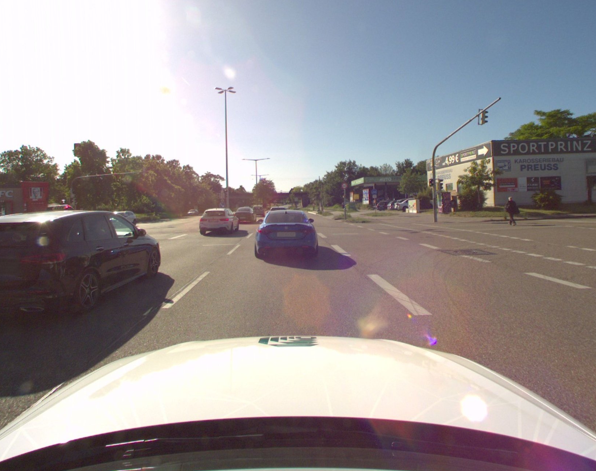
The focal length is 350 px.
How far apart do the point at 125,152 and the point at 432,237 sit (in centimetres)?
5643

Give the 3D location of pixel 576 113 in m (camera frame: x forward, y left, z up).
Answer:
(53.73, -41.66, 18.27)

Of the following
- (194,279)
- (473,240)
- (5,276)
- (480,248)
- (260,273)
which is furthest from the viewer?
(473,240)

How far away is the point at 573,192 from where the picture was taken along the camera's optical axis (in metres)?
33.3

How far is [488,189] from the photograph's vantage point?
1339 inches

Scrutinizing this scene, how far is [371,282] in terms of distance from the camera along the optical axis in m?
7.28

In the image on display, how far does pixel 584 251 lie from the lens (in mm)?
10918

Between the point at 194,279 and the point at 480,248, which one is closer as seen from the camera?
the point at 194,279

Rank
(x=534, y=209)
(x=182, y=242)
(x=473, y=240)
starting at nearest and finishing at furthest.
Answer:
(x=473, y=240), (x=182, y=242), (x=534, y=209)

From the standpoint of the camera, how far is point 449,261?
9486 mm

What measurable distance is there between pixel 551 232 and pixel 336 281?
13827mm

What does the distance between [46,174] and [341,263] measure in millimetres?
82790

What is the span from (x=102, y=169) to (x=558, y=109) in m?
67.5

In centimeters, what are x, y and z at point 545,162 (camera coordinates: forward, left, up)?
(3295, -2244, 663)

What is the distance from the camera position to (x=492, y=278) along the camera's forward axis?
7385 millimetres

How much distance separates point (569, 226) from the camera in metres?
18.0

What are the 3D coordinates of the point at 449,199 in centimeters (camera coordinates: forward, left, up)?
(3323, -1388, 338)

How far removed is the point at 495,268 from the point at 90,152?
5102 centimetres

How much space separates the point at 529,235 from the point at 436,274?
997 cm

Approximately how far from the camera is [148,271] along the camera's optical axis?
752 centimetres

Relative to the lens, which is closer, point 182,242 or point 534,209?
point 182,242

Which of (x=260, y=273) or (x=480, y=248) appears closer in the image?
(x=260, y=273)

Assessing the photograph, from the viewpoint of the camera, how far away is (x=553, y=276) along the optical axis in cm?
756
